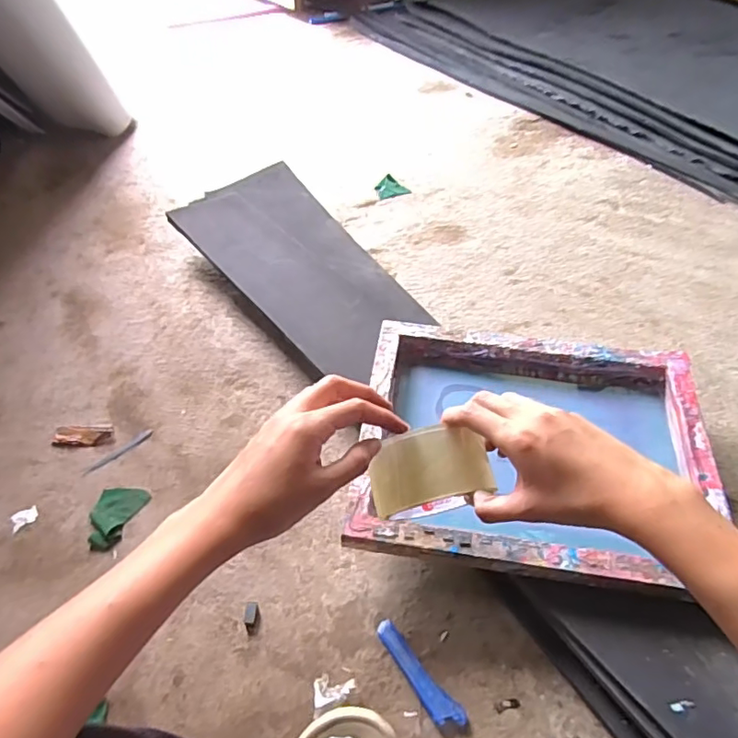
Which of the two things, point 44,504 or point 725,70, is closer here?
point 44,504

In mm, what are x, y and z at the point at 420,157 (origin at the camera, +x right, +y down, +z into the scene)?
(125, -507, 1333)

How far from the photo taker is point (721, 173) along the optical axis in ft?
4.04

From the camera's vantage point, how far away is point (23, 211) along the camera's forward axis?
1.24 m

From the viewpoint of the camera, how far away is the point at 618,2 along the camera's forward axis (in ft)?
5.91

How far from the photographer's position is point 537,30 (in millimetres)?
1741

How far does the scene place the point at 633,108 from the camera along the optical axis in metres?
1.35

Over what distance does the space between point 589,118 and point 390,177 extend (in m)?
0.55

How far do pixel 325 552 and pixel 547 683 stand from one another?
302 mm

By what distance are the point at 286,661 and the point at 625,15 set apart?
203.0cm

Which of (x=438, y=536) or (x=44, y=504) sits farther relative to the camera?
(x=44, y=504)

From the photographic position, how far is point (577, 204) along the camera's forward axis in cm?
120.3

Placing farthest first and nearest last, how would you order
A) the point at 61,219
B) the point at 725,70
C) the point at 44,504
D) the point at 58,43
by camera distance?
the point at 725,70 → the point at 58,43 → the point at 61,219 → the point at 44,504

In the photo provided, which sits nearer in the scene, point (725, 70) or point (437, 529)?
point (437, 529)

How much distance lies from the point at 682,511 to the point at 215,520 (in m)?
0.25

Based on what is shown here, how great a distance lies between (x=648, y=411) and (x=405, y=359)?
36.2 cm

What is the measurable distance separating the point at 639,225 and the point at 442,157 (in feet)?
1.55

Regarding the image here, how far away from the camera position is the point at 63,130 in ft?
4.58

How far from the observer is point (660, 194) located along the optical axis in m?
1.23

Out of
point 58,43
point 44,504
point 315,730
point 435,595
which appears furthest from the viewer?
point 58,43

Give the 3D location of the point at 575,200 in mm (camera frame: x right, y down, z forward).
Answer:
(452, -369, 1214)

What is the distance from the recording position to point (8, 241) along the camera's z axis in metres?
1.14

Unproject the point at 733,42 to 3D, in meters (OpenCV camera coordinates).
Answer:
(1.037, -0.927, 1.578)
